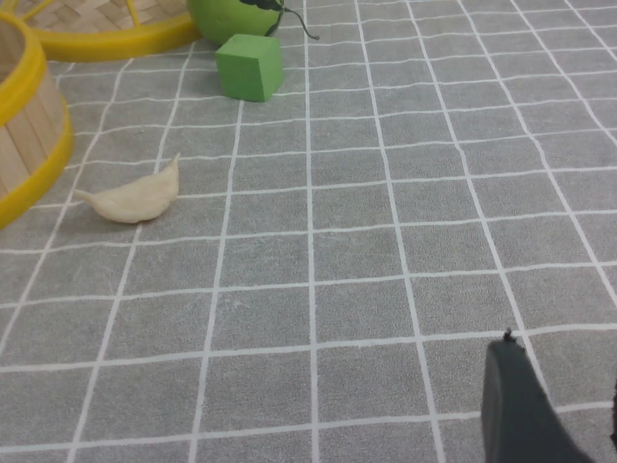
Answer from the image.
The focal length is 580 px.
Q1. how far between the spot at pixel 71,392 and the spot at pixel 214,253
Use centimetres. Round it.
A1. Somewhere around 10 centimetres.

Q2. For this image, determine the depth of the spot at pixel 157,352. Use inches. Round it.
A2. Maybe 11 inches.

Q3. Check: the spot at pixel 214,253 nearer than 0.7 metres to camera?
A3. Yep.

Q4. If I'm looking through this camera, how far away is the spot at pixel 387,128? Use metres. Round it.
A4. Approximately 0.39 metres.

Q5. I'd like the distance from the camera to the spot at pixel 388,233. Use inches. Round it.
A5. Around 13 inches.

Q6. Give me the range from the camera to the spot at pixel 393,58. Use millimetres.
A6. I'd estimate 467 millimetres.

